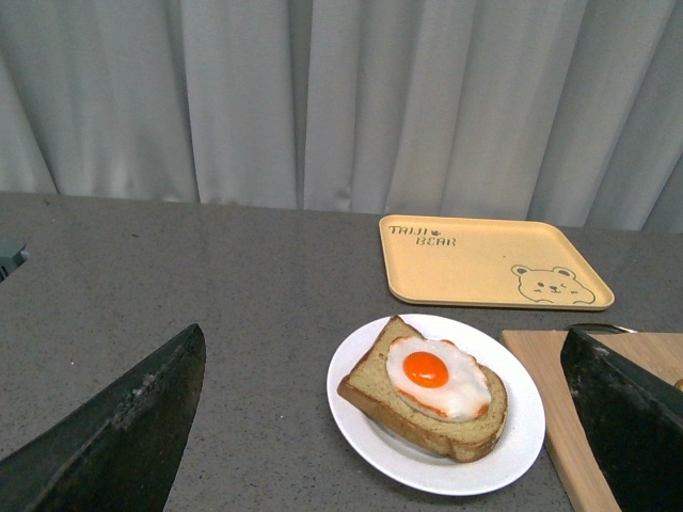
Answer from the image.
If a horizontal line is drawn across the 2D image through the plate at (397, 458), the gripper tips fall above it.
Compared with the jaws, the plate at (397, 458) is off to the right.
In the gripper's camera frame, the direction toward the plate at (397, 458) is down.
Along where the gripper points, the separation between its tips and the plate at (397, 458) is 14 centimetres.
